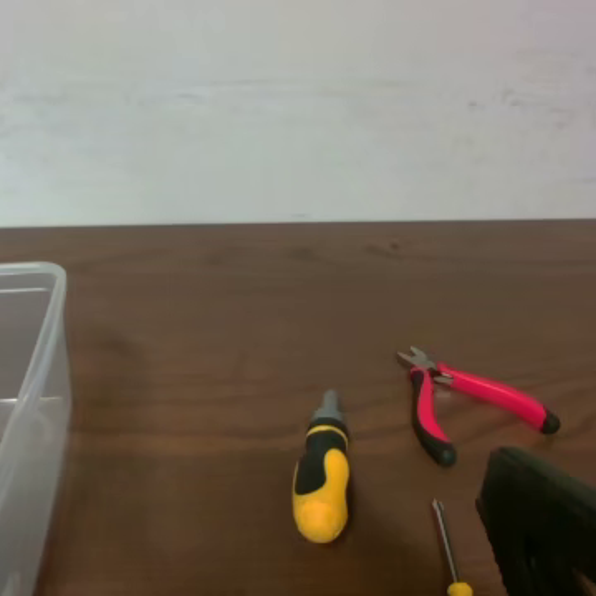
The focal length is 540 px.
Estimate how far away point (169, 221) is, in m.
0.612
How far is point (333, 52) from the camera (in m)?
0.519
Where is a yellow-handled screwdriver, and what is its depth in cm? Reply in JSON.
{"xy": [322, 469], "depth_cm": 27.3}
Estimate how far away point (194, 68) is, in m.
0.524
